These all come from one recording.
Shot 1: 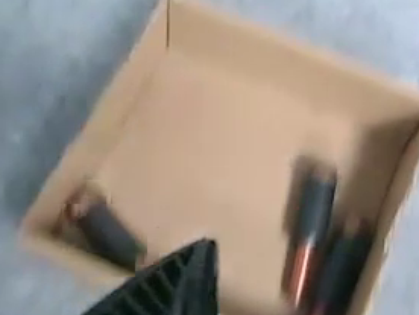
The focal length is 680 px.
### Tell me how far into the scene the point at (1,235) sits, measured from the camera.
14.1 in

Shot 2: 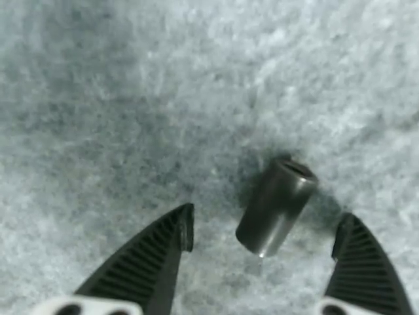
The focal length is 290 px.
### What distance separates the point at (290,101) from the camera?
4.3 in

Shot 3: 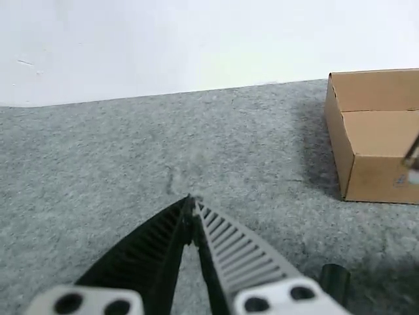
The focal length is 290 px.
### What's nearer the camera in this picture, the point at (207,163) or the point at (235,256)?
the point at (235,256)

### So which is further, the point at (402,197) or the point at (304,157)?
the point at (304,157)

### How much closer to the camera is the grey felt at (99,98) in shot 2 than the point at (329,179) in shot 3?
6.2 in

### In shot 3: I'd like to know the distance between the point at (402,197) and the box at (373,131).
4.1 in

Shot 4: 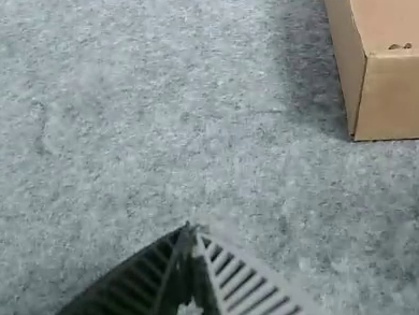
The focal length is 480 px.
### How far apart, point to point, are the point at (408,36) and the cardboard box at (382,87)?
3.7 in

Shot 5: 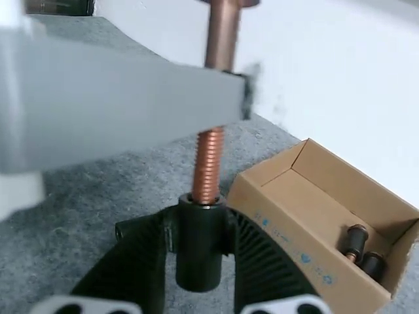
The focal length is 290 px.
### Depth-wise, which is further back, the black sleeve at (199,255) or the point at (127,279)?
the black sleeve at (199,255)

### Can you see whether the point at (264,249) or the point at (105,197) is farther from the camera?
the point at (105,197)

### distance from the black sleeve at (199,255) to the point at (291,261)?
1.4 in

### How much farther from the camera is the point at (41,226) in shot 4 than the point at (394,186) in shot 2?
4.6 in

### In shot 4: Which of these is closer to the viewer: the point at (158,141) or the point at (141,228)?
the point at (141,228)

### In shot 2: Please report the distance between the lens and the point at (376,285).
3.2 in

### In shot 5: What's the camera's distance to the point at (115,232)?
9.5 in

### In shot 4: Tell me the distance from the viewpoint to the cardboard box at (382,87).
8.2 in

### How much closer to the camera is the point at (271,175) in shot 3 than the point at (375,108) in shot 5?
4.7 in

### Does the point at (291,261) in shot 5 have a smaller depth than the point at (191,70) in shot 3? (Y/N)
Y

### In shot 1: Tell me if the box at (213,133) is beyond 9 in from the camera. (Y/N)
Y

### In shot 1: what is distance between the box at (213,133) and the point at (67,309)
4.6 in

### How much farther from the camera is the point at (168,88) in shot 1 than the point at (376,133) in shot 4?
6.3 in

